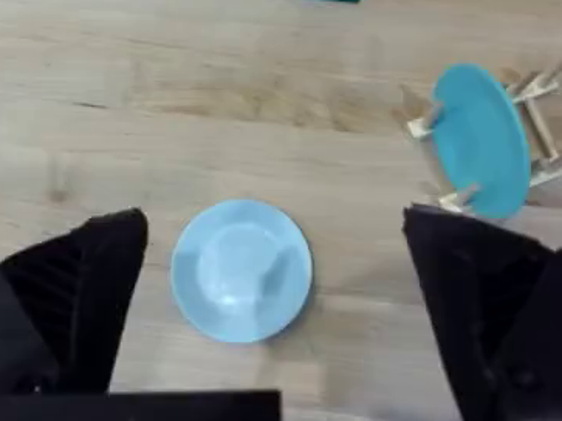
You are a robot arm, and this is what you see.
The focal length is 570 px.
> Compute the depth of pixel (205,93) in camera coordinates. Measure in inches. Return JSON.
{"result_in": 19.3}
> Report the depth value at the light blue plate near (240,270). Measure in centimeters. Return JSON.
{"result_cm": 46.1}
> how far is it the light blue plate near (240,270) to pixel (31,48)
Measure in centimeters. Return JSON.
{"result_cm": 28.2}
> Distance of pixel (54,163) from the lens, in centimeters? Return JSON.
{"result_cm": 49.0}
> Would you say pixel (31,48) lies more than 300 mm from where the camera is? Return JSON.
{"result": true}
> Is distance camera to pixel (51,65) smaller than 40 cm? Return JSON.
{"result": false}
